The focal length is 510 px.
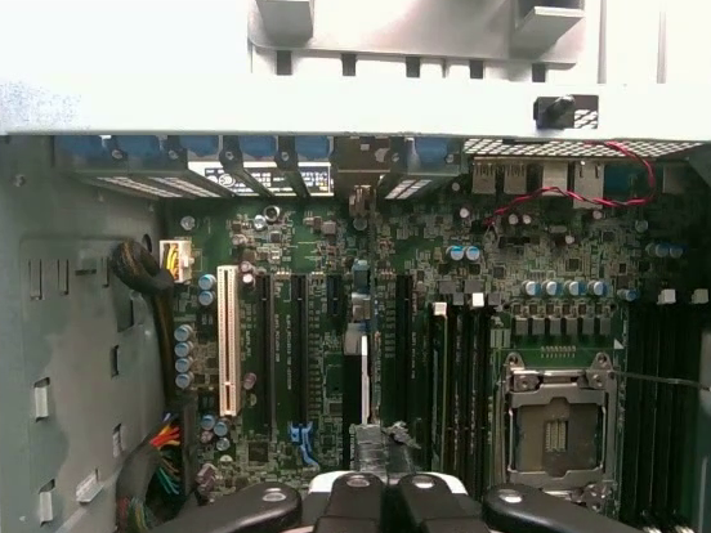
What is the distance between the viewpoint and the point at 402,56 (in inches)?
12.41

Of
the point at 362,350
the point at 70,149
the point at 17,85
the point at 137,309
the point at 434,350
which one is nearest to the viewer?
the point at 17,85

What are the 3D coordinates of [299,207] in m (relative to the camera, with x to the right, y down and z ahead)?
(-0.033, -0.034, 0.298)

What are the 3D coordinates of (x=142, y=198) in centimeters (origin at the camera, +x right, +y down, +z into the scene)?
(-11.4, -3.6, 27.2)

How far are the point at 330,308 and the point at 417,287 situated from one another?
0.053 m

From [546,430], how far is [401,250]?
14.2 centimetres

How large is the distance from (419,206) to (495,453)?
15.7 cm

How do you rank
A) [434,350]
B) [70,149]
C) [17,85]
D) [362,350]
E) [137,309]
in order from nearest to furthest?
[17,85], [70,149], [362,350], [137,309], [434,350]

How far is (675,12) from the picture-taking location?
0.324 metres

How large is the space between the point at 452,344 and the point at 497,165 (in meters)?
0.106

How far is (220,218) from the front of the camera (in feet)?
0.972

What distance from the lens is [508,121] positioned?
0.150 m

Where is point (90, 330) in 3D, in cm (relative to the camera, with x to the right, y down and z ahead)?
(-11.3, 2.7, 21.6)

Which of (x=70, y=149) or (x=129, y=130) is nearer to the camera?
(x=129, y=130)

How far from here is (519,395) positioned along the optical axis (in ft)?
0.985

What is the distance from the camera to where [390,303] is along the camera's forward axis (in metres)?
0.301

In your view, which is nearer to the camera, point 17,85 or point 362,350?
point 17,85

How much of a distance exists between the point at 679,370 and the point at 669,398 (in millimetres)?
19

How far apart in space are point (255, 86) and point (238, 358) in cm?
18.4

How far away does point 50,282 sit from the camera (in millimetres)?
186

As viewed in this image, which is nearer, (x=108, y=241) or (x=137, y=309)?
(x=108, y=241)

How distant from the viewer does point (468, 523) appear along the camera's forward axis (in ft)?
0.291

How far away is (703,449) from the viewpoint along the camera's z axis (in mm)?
305
